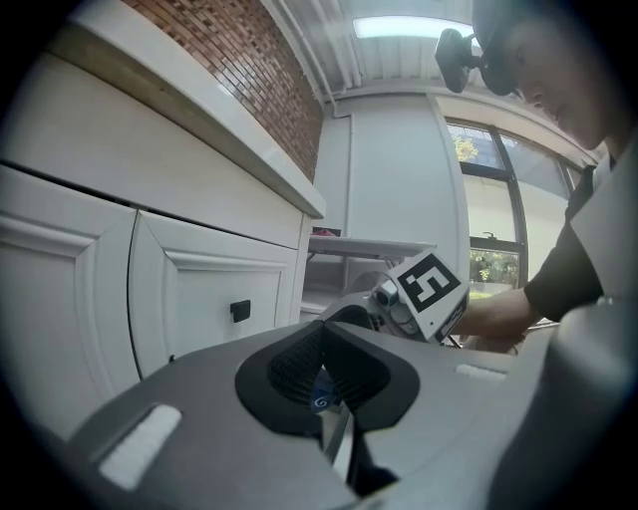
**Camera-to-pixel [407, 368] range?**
About 52 millimeters.

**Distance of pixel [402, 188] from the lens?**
Roughly 1112 millimeters.

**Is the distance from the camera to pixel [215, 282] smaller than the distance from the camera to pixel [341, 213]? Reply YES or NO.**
YES

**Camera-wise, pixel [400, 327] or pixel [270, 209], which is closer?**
That's pixel [400, 327].

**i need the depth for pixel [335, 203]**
Looks like 1291 millimeters.

